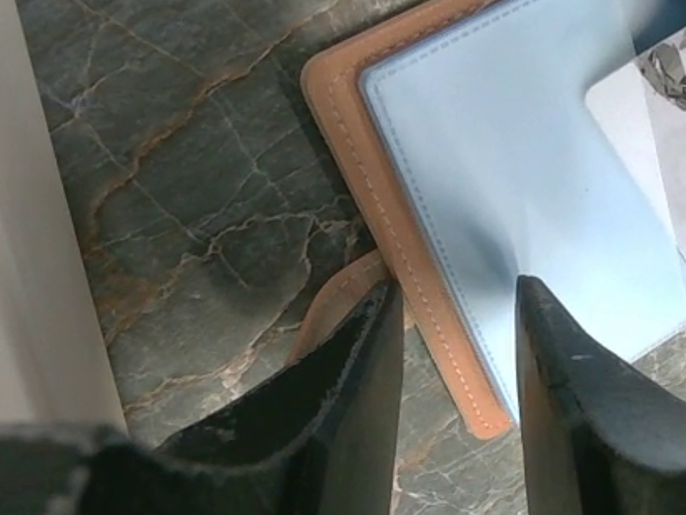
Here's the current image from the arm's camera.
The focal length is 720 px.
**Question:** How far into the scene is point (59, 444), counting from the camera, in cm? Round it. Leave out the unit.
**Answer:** 4

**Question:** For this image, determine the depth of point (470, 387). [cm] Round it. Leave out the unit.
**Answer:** 17

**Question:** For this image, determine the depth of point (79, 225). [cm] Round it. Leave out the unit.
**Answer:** 13

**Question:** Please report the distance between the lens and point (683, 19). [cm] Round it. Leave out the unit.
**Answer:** 13

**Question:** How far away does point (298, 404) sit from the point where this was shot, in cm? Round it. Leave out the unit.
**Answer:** 9

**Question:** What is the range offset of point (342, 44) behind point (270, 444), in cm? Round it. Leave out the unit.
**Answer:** 5

